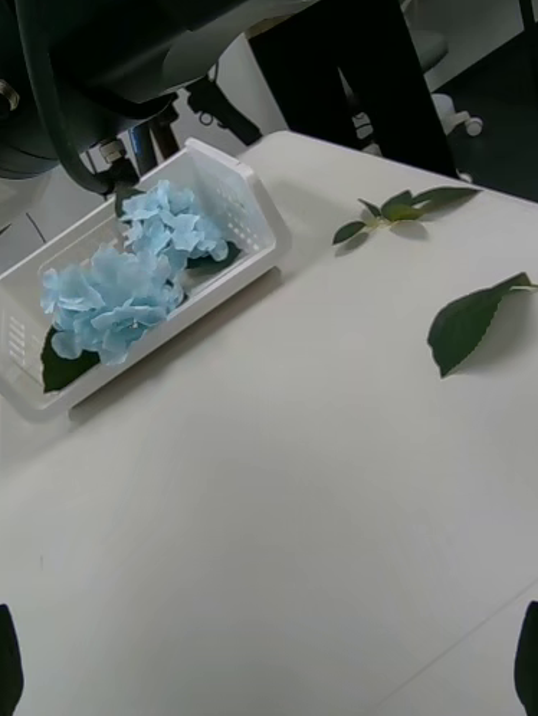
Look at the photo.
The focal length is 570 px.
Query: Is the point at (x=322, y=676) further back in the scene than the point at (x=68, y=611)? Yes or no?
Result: No
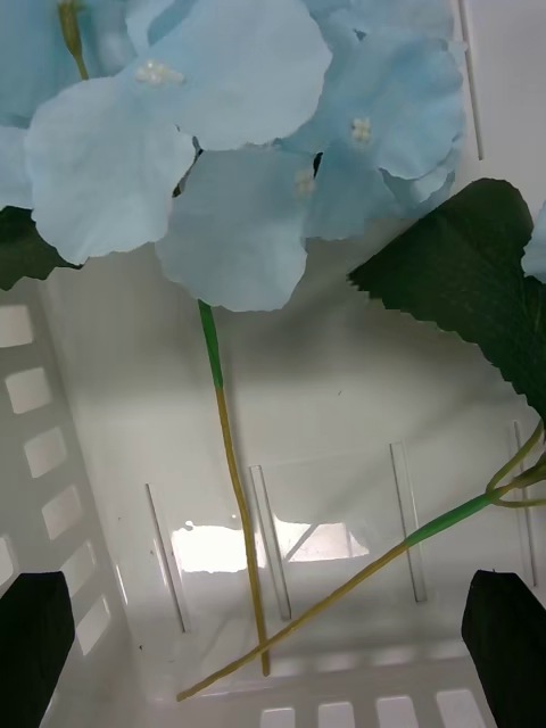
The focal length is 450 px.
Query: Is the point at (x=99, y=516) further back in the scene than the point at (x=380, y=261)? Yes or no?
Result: Yes
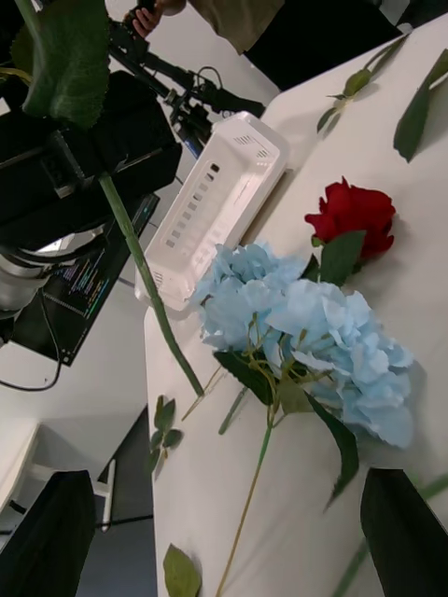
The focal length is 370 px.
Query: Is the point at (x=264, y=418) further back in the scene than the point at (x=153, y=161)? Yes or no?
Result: Yes
